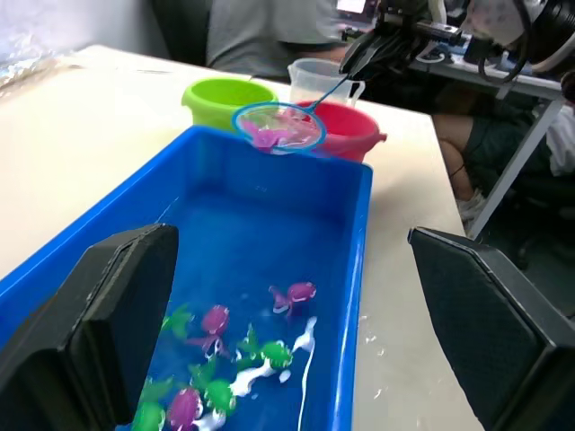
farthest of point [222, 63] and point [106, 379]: point [222, 63]
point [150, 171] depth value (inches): 11.4
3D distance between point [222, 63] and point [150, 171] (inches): 30.7
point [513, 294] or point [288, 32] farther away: point [288, 32]
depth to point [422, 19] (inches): 12.7
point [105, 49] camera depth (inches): 32.2
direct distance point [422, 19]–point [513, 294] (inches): 13.3
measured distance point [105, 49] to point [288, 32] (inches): 17.7
